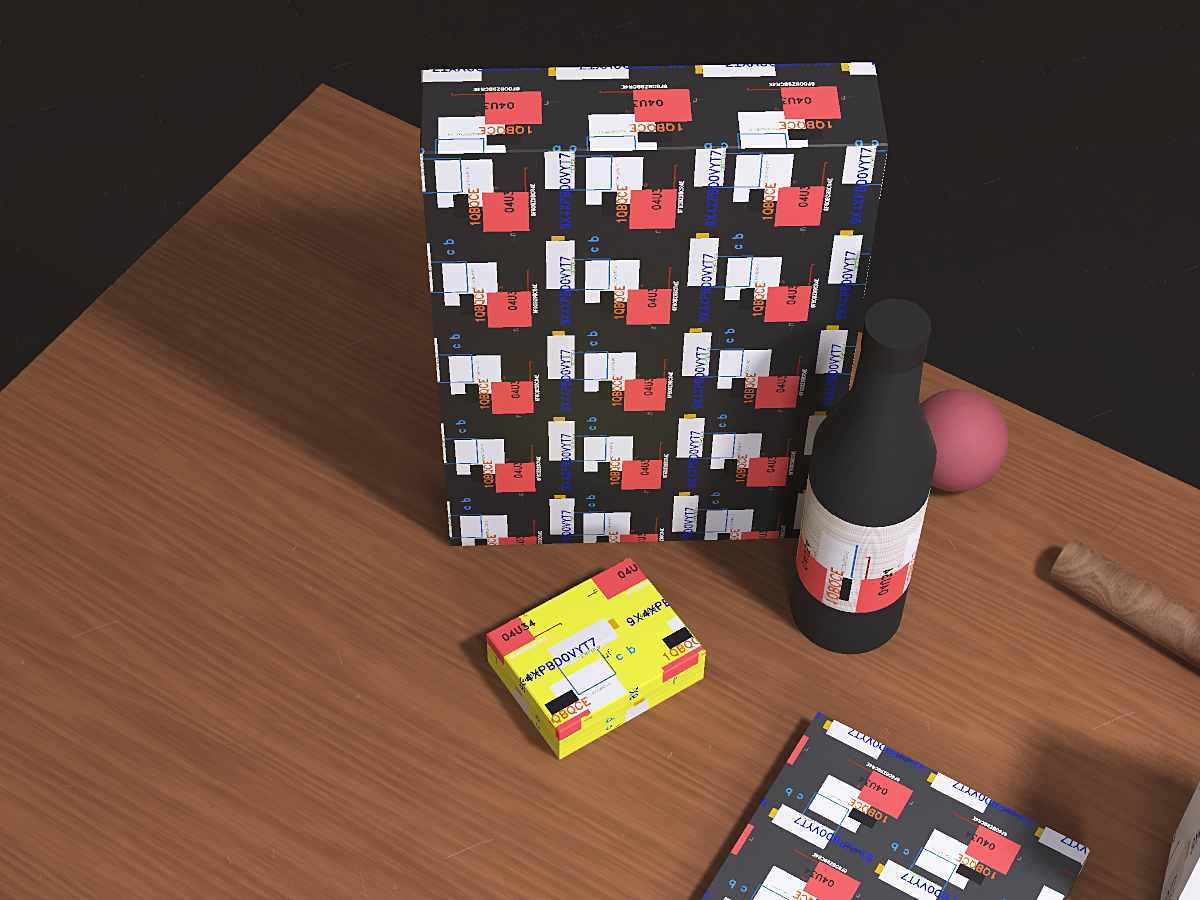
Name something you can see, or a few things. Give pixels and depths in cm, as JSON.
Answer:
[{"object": "box", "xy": [595, 657], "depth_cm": 109.3}]

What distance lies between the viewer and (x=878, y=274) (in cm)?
220.6

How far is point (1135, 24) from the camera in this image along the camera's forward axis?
8.025 feet

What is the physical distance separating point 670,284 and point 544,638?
20.8cm

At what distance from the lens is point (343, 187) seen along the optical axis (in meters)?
1.336

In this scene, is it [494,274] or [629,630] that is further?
[629,630]

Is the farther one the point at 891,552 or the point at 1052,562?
the point at 1052,562

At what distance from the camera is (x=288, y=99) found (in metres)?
2.356

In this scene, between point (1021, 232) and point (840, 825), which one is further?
point (1021, 232)

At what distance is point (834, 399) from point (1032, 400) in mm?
1071

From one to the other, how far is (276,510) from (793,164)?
0.389 meters

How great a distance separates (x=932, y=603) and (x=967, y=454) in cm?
8.3

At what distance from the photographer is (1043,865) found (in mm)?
1039

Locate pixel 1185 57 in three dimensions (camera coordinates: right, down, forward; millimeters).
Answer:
(660, -443, 2413)

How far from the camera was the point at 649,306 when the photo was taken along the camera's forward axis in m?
1.018

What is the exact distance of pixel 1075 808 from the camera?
3.526 ft

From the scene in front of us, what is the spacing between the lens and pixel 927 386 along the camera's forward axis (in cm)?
124.2

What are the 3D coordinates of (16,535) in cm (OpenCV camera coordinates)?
(-31.9, 4.7, 117.1)
